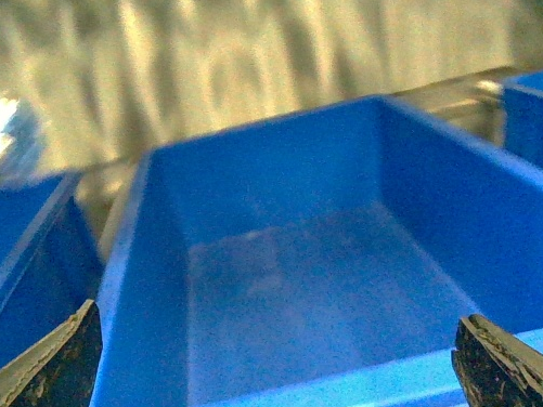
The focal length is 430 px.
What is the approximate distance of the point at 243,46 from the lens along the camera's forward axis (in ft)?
3.314

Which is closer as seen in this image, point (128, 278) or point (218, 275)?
point (128, 278)

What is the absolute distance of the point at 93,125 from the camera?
1044mm

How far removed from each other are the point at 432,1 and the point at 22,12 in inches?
35.62

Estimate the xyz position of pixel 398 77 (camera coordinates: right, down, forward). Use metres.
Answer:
(0.290, -0.290, 1.031)

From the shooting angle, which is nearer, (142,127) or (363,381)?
(363,381)

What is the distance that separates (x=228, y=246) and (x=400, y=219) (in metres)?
0.262

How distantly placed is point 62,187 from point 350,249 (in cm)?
40.5

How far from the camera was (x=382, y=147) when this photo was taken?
661 mm

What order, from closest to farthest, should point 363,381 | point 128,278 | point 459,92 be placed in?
point 363,381
point 128,278
point 459,92

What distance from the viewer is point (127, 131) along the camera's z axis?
1057 mm

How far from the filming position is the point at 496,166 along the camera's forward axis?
0.391 meters

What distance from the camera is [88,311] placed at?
0.296 ft

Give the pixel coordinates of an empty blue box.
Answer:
[501, 213]

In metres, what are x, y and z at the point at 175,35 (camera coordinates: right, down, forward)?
(-0.222, -0.386, 0.996)

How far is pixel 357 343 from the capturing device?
45.2 centimetres

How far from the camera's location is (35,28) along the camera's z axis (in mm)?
958

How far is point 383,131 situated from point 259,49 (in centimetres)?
48.1
